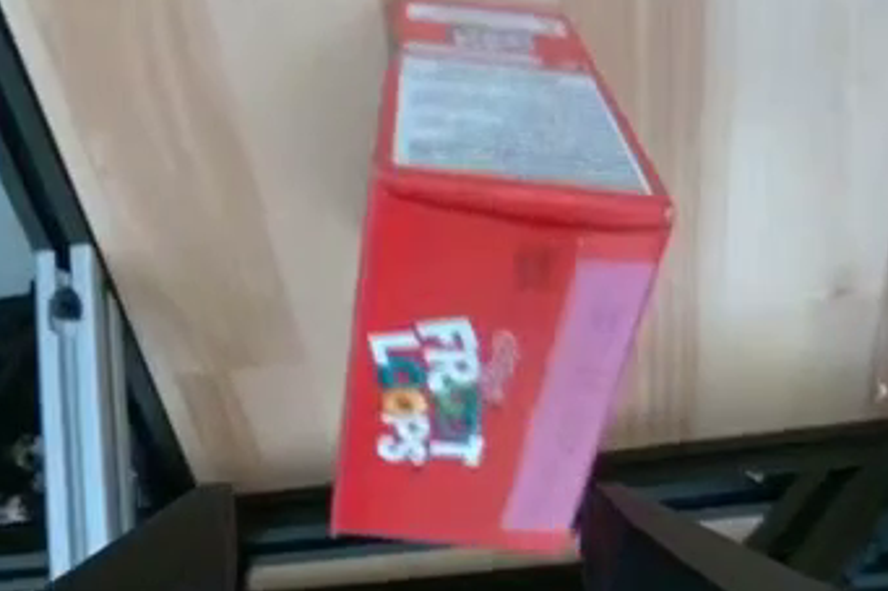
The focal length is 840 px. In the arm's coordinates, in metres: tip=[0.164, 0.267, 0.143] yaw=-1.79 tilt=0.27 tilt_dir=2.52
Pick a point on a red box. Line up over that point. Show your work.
Red box: at (519, 212)
Where the gripper would land: (419, 387)
Offset right in the image: about 0.012 m
Offset up in the image: about 0.030 m
Image right, in the arm's axes = (cos(yaw), sin(yaw)) = (cos(-1.79), sin(-1.79)) = (-0.217, -0.976)
Image up, in the arm's axes = (-sin(yaw), cos(yaw)) = (0.976, -0.217)
Move = offset right * image right + offset up * image up = 0.012 * (-0.217, -0.976) + 0.030 * (0.976, -0.217) = (0.027, -0.018) m
New position = tip + move = (0.164, 0.267) + (0.027, -0.018) = (0.191, 0.249) m
Distance to move = sqrt(0.027^2 + (-0.018)^2) = 0.032 m
Lined up to begin with (within 0.02 m)? 0.032 >= 0.02, so no
